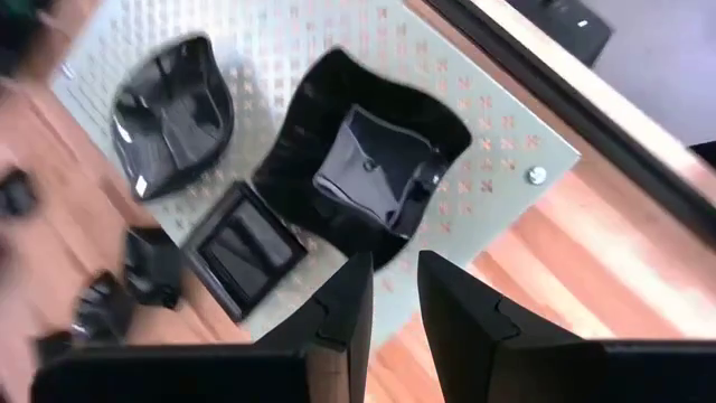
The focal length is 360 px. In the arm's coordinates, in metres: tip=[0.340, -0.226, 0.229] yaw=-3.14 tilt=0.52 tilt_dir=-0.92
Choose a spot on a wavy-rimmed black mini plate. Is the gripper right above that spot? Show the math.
Wavy-rimmed black mini plate: pixel (364, 168)
Where the gripper would land: (438, 242)
Offset right in the image ≈ -0.036 m
Offset up in the image ≈ 0.040 m
Image right, in the arm's axes = (cos(yaw), sin(yaw)) = (cos(-3.14), sin(-3.14)) = (-1.000, -0.002)
Image up, in the arm's axes = (-sin(yaw), cos(yaw)) = (0.002, -1.000)
Move = offset right × image right + offset up × image up = -0.036 × (-1.000, -0.002) + 0.040 × (0.002, -1.000) = (0.036, -0.040) m
Target = tip + move = (0.340, -0.226) + (0.036, -0.040) = (0.376, -0.266) m
Distance to move = √(0.036² + (-0.040)²) = 0.054 m
Lined up (within 0.02 m)? 0.054 ≥ 0.02, so no
